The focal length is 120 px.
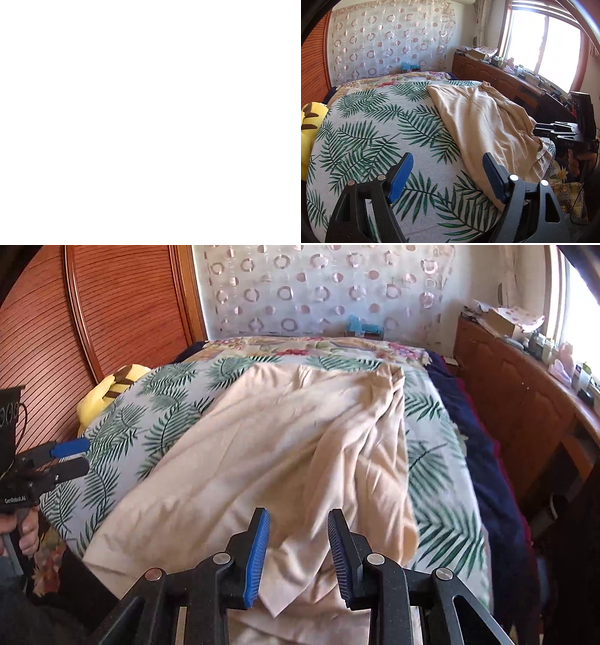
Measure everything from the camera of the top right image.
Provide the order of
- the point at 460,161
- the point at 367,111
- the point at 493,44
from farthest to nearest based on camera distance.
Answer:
the point at 493,44 > the point at 367,111 > the point at 460,161

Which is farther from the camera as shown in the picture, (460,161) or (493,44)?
(493,44)

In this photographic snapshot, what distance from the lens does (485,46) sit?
1.712m

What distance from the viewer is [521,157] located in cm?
20.6

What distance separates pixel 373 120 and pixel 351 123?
0.215ft

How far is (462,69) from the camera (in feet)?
6.297

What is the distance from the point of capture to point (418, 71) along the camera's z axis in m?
1.703

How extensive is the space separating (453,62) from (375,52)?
4.873 feet

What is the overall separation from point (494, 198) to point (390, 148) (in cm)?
19.9

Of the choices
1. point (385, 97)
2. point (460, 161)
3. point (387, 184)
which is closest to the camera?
point (387, 184)

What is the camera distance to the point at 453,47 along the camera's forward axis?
73.91 inches

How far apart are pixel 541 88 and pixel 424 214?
1.715 metres

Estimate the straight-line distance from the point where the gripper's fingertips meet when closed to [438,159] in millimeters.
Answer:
72

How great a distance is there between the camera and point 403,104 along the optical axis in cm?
29.8

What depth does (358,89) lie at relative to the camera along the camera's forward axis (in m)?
0.818

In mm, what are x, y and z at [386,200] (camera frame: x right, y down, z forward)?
(-37, 45, 52)

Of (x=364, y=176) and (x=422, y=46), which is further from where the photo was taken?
(x=422, y=46)

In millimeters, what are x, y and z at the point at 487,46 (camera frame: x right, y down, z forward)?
(744, -1470, 1683)

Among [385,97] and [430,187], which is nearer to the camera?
[430,187]

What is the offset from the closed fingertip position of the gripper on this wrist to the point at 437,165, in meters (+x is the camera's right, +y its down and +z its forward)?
(-0.016, 0.033, 0.056)

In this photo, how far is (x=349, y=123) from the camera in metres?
0.210

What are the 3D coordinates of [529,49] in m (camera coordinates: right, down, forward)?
(1.263, -1.178, 1.141)

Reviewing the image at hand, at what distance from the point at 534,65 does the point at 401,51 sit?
213.4 centimetres

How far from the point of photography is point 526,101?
1117mm

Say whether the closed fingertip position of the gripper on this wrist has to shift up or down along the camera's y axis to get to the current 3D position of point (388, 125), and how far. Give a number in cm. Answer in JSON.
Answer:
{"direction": "up", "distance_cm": 3.4}

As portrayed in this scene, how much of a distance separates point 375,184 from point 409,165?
1.72 inches

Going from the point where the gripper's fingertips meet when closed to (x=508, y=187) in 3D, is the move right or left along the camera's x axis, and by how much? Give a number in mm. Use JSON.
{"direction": "right", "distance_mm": 43}
